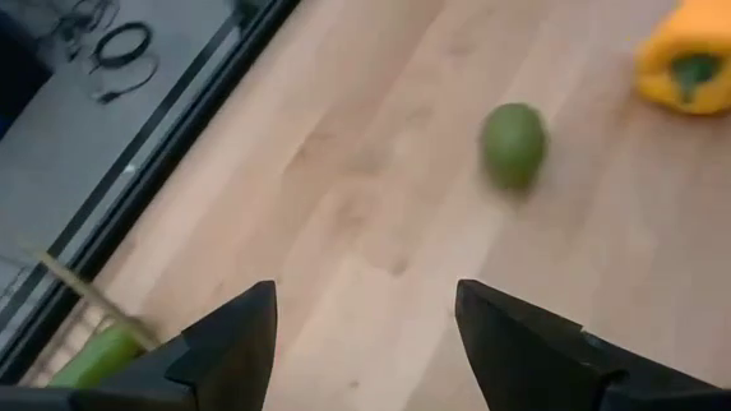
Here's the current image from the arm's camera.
(1) Between the green round fruit @ (512, 138) and the yellow pepper @ (685, 55), which has the smaller pixel column number, counting from the image's left edge: the yellow pepper @ (685, 55) or the green round fruit @ (512, 138)?
Solution: the green round fruit
(2) If a robot sorting these two by position mixed up its rule and ordered them right-to-left instead of left-to-right, which comes first, the yellow pepper @ (685, 55) or the green round fruit @ (512, 138)?
Solution: the yellow pepper
(3) Suppose the image is mirrored top-to-bottom; is the green round fruit @ (512, 138) then positioned higher in it than the yellow pepper @ (685, 55)?
Solution: yes
